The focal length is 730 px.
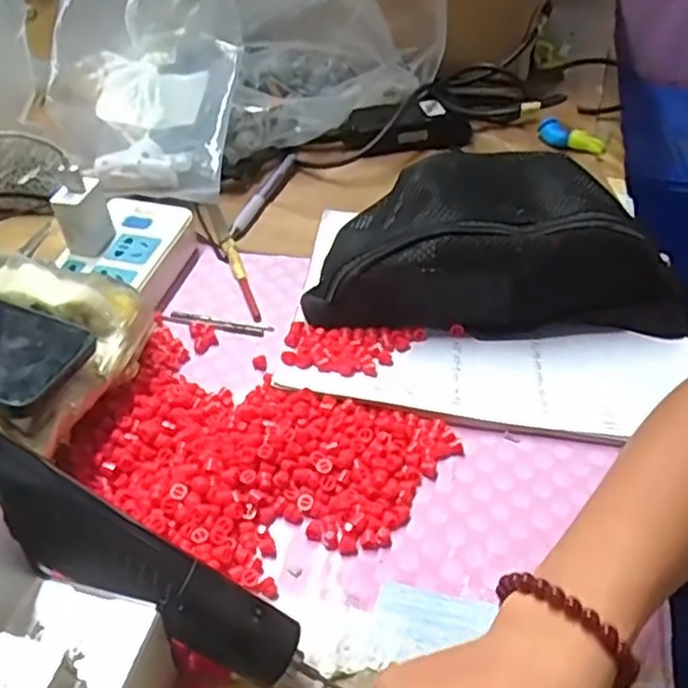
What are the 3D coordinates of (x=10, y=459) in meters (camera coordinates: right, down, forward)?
(-0.145, 0.050, 0.317)

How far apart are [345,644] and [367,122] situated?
0.570m

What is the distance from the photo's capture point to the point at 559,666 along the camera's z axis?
0.866 feet

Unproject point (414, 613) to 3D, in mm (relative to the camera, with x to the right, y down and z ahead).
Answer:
(38, 145, 387)

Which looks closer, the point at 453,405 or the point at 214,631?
the point at 214,631

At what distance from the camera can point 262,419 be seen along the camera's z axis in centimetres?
46.9

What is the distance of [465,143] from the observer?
810mm

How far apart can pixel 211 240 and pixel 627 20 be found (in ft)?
7.217

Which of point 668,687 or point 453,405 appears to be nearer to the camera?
point 668,687

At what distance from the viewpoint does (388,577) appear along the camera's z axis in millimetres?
402

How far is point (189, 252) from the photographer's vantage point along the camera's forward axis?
0.645m

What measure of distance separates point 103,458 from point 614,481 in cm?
29.8

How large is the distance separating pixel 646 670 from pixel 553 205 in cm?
32.0

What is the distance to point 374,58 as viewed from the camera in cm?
78.7

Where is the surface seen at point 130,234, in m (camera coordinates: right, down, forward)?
(-0.176, -0.090, 0.602)

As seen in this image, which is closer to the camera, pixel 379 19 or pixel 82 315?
pixel 82 315

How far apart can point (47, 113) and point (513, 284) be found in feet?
1.606

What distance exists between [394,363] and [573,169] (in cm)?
21.3

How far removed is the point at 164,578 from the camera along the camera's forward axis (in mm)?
321

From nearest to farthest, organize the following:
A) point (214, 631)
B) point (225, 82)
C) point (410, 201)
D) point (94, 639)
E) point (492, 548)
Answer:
point (94, 639) < point (214, 631) < point (492, 548) < point (410, 201) < point (225, 82)

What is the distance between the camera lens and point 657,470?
320 mm

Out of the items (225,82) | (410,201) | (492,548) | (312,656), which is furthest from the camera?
(225,82)

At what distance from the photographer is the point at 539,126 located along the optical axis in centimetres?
81.5
